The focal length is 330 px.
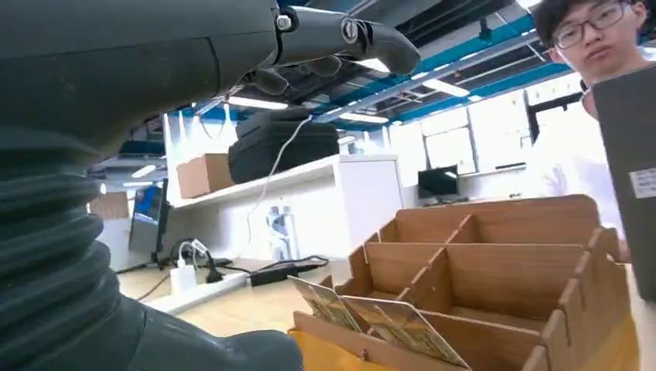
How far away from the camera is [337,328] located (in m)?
0.26

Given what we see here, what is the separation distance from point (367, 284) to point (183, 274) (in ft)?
1.45

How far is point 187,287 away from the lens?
648 millimetres

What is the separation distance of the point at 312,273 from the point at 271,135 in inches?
12.63

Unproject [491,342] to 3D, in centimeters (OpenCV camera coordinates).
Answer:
(8.9, 8.6, 18.9)

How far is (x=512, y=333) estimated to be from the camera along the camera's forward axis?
17.8 cm

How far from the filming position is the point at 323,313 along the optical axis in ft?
0.93

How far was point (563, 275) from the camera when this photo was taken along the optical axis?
0.740 ft

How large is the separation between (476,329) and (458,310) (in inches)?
3.89

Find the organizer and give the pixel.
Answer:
(496, 262)

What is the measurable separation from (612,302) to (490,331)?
10.1 cm

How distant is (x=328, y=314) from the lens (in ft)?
0.91

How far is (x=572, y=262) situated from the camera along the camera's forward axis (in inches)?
8.69

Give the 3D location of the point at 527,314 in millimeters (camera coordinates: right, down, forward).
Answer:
(144, 92, 248)

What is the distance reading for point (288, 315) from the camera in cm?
51.7
